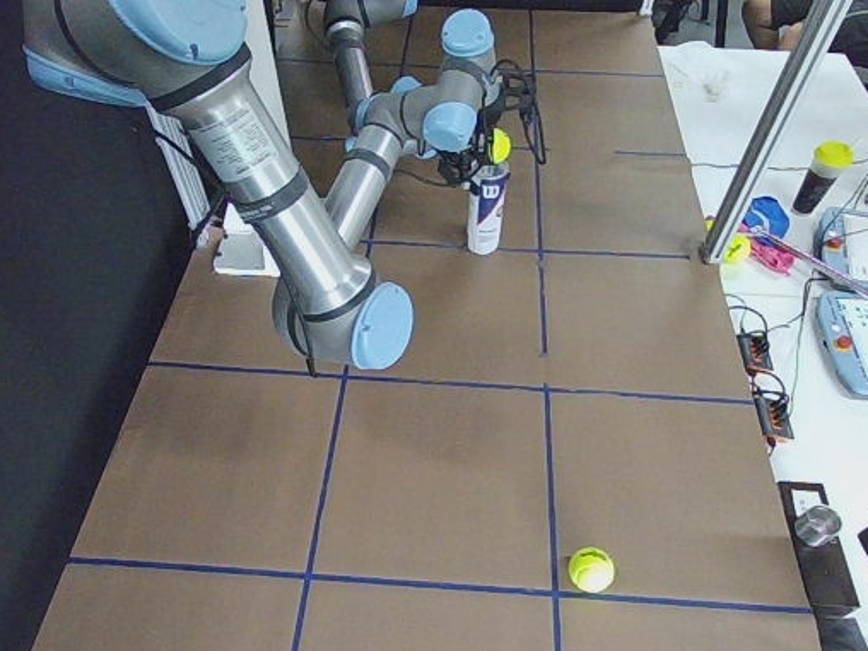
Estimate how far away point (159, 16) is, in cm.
54.0
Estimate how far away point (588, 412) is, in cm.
121.4
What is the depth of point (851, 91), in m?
2.06
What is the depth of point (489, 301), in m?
1.37
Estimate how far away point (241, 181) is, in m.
0.69
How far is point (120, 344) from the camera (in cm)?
135.6
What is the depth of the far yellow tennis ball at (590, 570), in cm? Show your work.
Physical size ≈ 6.8 cm
Edges: (575, 554), (606, 585)
Apparent size = √((606 - 575)² + (585 - 554)²) = 44 px
Focal length ≈ 630 px
Distance from the camera = focal length × physical size / apparent size = 630 × 6.8 / 44 = 97.4 cm
